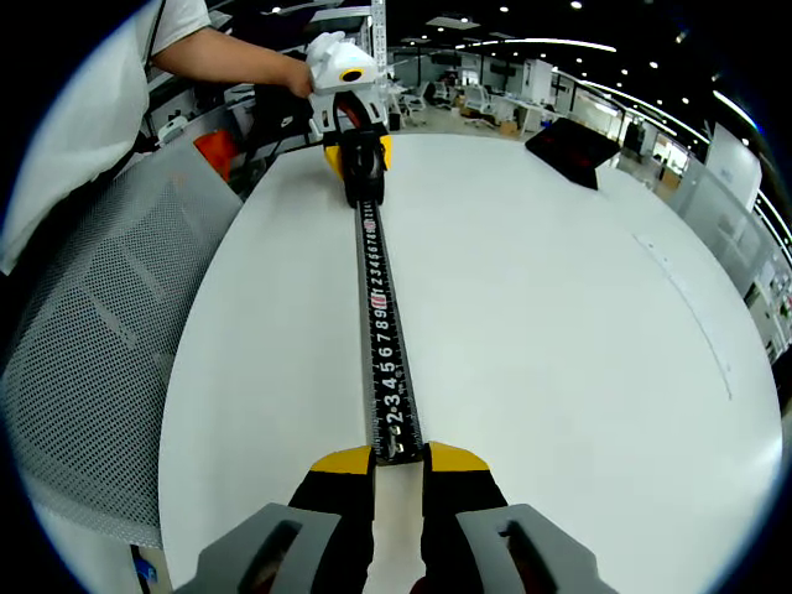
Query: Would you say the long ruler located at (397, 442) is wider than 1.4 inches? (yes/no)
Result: No.
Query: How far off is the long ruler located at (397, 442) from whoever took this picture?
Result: It's 4 inches away.
